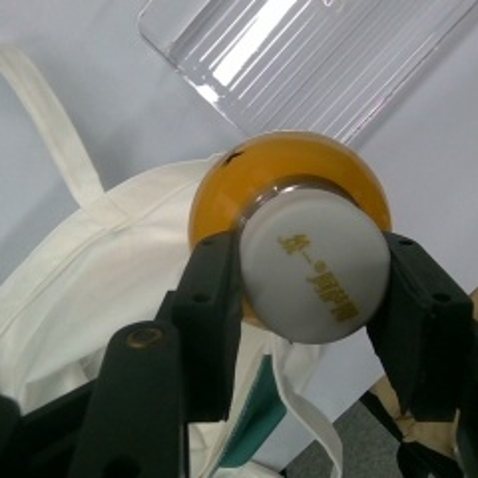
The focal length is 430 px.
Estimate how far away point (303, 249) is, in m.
0.09
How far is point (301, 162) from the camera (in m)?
0.12
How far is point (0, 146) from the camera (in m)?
0.37
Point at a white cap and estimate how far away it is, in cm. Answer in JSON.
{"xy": [313, 249], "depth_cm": 8.9}
